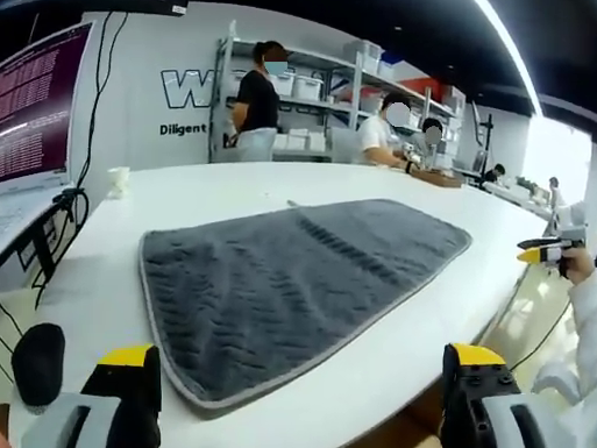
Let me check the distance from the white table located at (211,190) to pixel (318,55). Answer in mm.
My estimate is 2351 millimetres.
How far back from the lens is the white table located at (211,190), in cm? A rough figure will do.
69 centimetres, roughly.
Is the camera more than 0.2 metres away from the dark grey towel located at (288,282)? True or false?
True
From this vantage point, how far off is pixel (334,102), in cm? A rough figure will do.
Estimated at 285 centimetres.
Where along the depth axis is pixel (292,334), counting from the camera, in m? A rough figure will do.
About 0.22 metres from the camera.
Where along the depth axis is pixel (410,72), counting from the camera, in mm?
Somewhere near 3753 millimetres.
